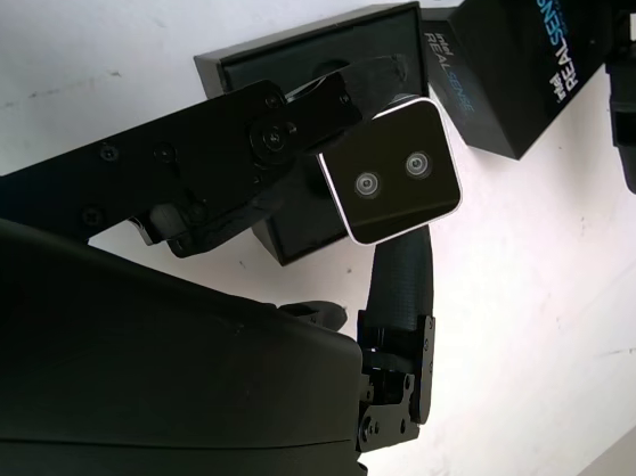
Measure how far the box @ (293, 56) and the lid @ (533, 44) are from each other. Tell me briefly.
Estimated: 12.4cm.
Please tell me whether the spot at pixel (374, 13) or the spot at pixel (301, 265) is farther from the camera. Answer in a sentence.
The spot at pixel (301, 265), it's more distant.
Who's farther from the camera here, the spot at pixel (486, 396) or the lid @ (533, 44)? Answer in a sentence.
The farther one is the spot at pixel (486, 396).
Identify the one closer to the camera: the spot at pixel (478, 276) or the spot at pixel (309, 60). Answer in a sentence.
That would be the spot at pixel (309, 60).
In the actual world, the spot at pixel (374, 13) is how far from the spot at pixel (301, 265)? Answer in a sentence.
It's about 13.4cm.
Work out which of the spot at pixel (498, 107) and the box @ (293, 56) is closer to the camera. Tell me briefly.
the box @ (293, 56)
Looking at this photo, what's the depth of the spot at pixel (263, 42)? Tell me briefly.
Approximately 16.3cm.
